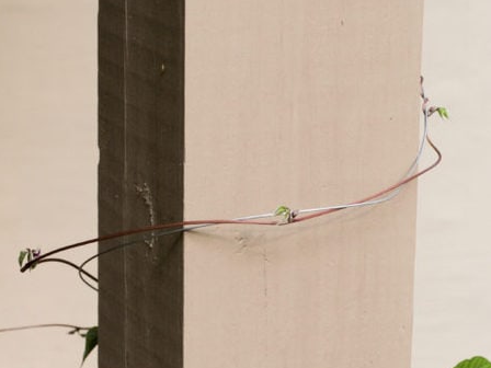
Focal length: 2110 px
- From this vantage point, how far off is the reddish vine stem near <220, 221>?
- 964 millimetres.
- The reddish vine stem near <220, 221>: how wide?
- That'd be about 2 millimetres.
